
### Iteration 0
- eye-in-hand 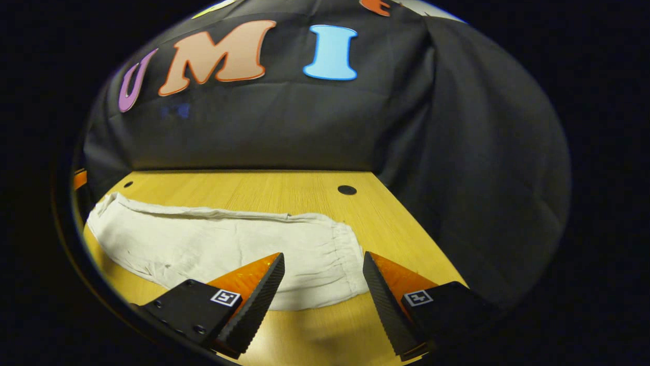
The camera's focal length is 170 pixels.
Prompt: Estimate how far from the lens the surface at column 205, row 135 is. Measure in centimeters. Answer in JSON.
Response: {"value_cm": 39.0}


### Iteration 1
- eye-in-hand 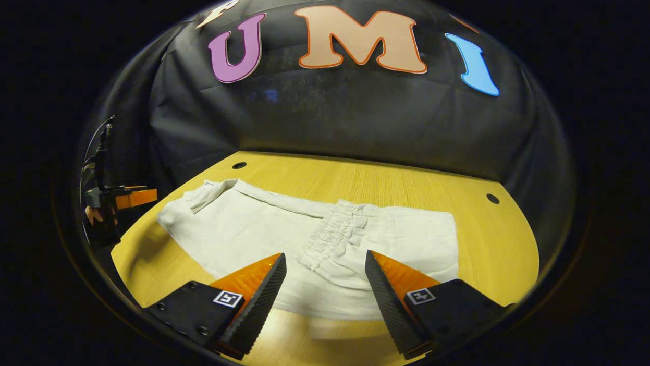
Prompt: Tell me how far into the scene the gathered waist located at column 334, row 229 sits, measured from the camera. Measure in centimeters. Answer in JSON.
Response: {"value_cm": 23.8}

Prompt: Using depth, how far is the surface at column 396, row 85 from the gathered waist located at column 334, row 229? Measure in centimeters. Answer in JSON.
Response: {"value_cm": 43.8}

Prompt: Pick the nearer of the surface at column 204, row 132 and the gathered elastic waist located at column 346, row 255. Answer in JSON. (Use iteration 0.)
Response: {"value": "gathered elastic waist located at column 346, row 255"}

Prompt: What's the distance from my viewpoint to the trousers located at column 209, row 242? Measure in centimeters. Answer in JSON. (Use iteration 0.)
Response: {"value_cm": 21.1}

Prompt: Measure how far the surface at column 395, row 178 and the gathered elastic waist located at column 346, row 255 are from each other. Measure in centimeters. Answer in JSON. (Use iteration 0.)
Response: {"value_cm": 52.0}

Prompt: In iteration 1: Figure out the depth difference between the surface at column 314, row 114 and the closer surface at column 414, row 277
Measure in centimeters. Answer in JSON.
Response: {"value_cm": 38.5}

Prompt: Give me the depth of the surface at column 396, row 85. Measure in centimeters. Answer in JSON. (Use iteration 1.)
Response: {"value_cm": 35.3}

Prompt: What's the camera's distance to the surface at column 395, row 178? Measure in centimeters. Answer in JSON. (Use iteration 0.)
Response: {"value_cm": 65.9}

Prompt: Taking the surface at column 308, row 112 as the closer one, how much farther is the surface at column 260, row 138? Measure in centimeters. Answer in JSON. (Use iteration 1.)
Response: {"value_cm": 10.3}

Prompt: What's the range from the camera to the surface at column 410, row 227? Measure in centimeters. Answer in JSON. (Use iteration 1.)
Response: {"value_cm": 24.2}

